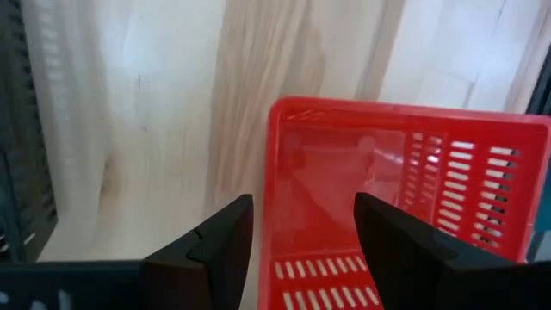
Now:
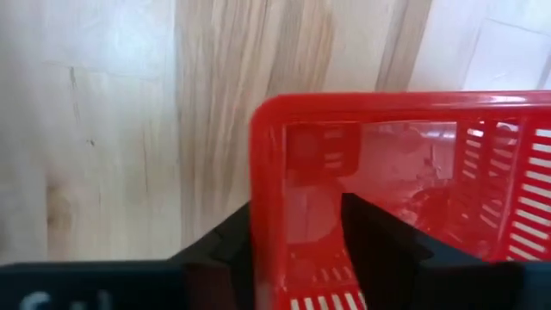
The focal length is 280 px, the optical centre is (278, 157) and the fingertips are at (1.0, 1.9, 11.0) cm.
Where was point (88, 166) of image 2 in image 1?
[139, 148]
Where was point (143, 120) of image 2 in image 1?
[185, 118]
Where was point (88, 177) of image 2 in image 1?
[138, 156]
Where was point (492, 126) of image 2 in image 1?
[427, 137]
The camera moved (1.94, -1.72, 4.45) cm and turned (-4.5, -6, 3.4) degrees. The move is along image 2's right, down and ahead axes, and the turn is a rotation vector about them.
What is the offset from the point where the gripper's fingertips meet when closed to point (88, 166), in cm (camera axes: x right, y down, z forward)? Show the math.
In image 1: (139, 148)
Lens distortion: small
With the camera's turn undone = (139, 148) rotated by (4.5, 6, -3.4) degrees = (172, 134)
Disparity in x = 172 - 88 = 84 px
Pixels from centre = 172 - 278 = -106 px
Depth = (focal length * move right - pixels from centre * move ahead) / disparity = (280 * 1.94 - (-106) * 4.45) / 84 = (543.2 - (-471.7)) / 84 = 1014.9 / 84 = 12.1 cm
Right of the camera = (x - centre x) * depth / focal length = (88 - 278) * 12.1 / 280 = -8.2 cm
Down from the camera = (y - centre y) * depth / focal length = (166 - 157) * 12.1 / 280 = 0.4 cm
Offset = (right, down, depth) - fingertips = (-8.2, 0.4, 12.1) - (1.0, 1.9, 11.0) = (-9.2, -1.5, 1.1) cm
Between the fingers? no
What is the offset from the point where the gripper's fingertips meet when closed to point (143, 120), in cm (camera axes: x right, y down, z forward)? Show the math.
In image 1: (185, 118)
Lens distortion: small
With the camera's turn undone = (185, 118) rotated by (4.5, 6, -3.4) degrees = (213, 101)
Disparity in x = 213 - 143 = 70 px
Pixels from centre = 213 - 278 = -65 px
Depth = (focal length * move right - pixels from centre * move ahead) / disparity = (280 * 1.94 - (-65) * 4.45) / 70 = (543.2 - (-289.25)) / 70 = 832.45 / 70 = 11.9 cm
Right of the camera = (x - centre x) * depth / focal length = (143 - 278) * 11.9 / 280 = -5.7 cm
Down from the camera = (y - centre y) * depth / focal length = (120 - 157) * 11.9 / 280 = -1.6 cm
Offset = (right, down, depth) - fingertips = (-5.7, -1.6, 11.9) - (1.0, 1.9, 11.0) = (-6.7, -3.5, 0.9) cm
Between the fingers? no
